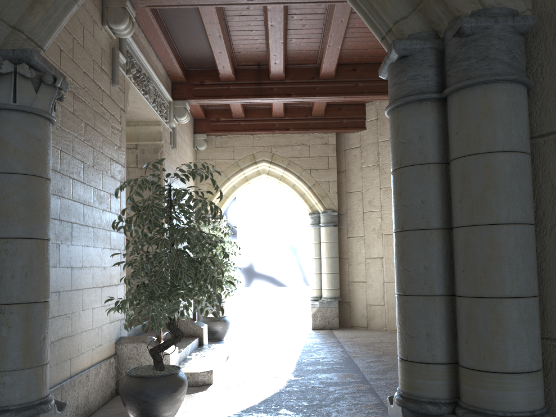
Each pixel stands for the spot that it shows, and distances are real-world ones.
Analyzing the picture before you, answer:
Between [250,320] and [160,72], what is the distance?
4.84m

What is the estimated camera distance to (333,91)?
5.99 m

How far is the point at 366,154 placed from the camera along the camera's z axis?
741 centimetres

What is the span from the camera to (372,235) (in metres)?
7.24

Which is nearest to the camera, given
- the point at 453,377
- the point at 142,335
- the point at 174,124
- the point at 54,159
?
the point at 453,377

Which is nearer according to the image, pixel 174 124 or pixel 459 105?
pixel 459 105

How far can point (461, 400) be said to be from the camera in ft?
5.34

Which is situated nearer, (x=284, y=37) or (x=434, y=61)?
(x=434, y=61)

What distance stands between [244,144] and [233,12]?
2.93 meters

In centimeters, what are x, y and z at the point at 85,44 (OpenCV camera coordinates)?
(-128, -109, 337)

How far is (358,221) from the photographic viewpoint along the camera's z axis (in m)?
7.42

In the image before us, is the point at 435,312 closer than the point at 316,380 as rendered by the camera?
Yes

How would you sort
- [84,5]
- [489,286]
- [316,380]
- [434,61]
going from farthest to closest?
[316,380], [84,5], [434,61], [489,286]

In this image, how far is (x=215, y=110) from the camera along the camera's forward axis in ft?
24.6

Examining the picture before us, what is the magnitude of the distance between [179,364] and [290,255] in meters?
5.18

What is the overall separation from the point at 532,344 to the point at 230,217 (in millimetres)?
7976

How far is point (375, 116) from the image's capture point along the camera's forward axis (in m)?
7.35

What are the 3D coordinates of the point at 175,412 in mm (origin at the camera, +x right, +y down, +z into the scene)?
(-615, 1227, 2937)

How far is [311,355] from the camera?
5.15 metres

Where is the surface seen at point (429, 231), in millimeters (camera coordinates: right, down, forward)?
(529, 82, 1739)

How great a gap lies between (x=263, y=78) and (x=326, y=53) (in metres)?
0.99

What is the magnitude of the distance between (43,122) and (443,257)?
1551 millimetres

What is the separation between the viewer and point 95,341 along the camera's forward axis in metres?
3.34
